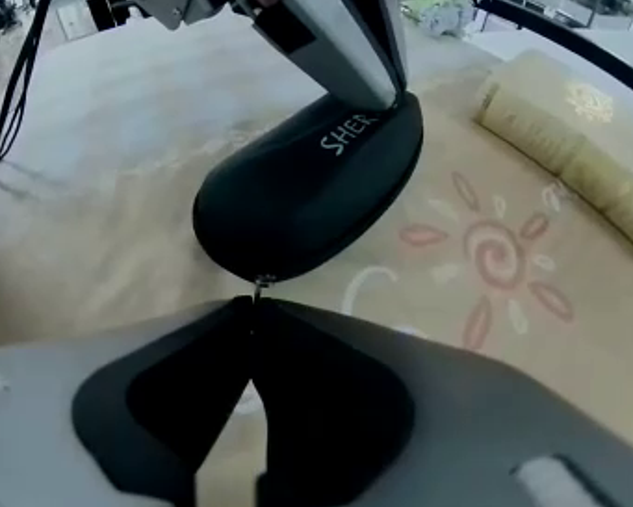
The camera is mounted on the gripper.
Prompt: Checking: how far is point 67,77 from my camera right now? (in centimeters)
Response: It's about 22.0 centimeters away.

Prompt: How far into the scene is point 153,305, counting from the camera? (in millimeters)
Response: Around 126 millimeters.

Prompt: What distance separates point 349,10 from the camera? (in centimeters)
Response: The camera is 8.6 centimeters from point 349,10.

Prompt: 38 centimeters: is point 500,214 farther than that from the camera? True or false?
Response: False

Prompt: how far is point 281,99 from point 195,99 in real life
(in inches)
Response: I'd say 3.1 inches.

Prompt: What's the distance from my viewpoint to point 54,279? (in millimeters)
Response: The depth is 121 millimeters.

